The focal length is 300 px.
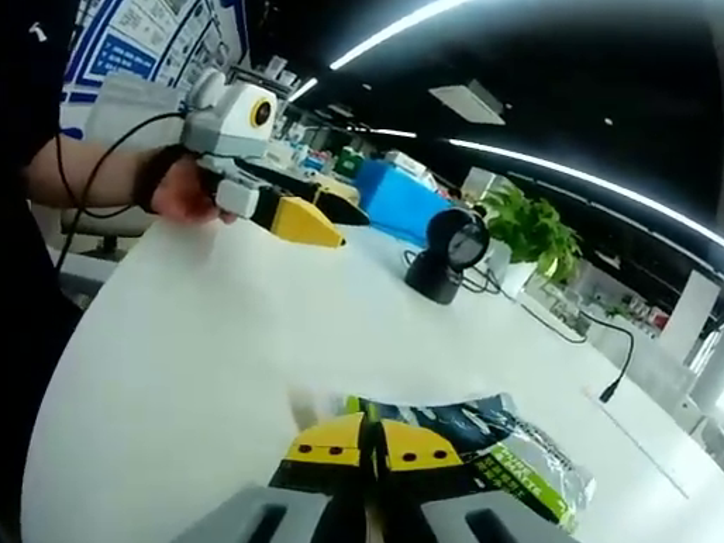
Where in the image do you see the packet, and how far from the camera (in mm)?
[503,443], 140 mm

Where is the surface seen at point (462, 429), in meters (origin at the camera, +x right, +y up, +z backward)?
(0.057, -0.092, -0.148)

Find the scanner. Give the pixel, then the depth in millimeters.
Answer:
(442, 253), 396 millimeters

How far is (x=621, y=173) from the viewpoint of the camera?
259.4 cm

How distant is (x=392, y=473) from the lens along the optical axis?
0.228 ft

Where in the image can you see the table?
(186,350)

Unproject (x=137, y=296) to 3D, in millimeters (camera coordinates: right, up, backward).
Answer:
(-139, -14, -146)

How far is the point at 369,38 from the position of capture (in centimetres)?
301.2

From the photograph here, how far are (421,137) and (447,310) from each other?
5815 mm

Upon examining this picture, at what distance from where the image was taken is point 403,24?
2353 millimetres

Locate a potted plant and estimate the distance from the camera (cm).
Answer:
(533,232), 74.1 cm

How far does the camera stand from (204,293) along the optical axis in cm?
18.8

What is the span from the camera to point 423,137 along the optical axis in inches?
213.26

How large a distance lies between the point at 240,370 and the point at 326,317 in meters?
0.10

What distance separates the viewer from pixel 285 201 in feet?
0.64

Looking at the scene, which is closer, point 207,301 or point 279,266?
point 207,301

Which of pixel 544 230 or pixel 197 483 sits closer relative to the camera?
pixel 197 483

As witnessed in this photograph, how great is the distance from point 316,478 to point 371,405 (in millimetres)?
73

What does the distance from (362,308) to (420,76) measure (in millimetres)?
4659

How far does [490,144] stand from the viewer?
14.548 ft

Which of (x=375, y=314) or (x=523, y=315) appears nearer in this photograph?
(x=375, y=314)
